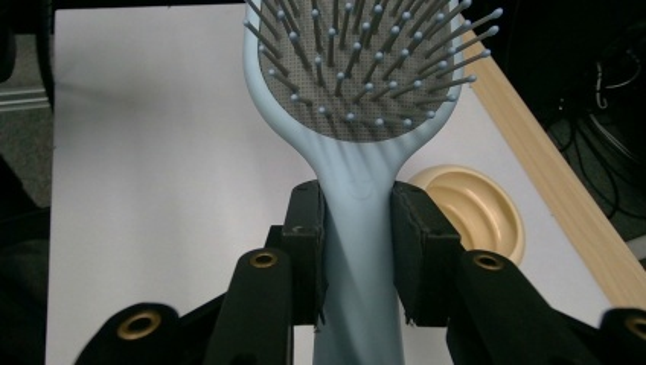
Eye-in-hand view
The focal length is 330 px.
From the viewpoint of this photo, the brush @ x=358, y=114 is 84 millimetres away.
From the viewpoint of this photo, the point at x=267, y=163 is 356 millimetres away.
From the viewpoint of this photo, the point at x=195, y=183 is 332 millimetres away.
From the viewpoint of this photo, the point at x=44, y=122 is 1054 millimetres away.
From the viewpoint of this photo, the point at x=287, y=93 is 84 millimetres away.
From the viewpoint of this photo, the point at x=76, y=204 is 304 millimetres away.
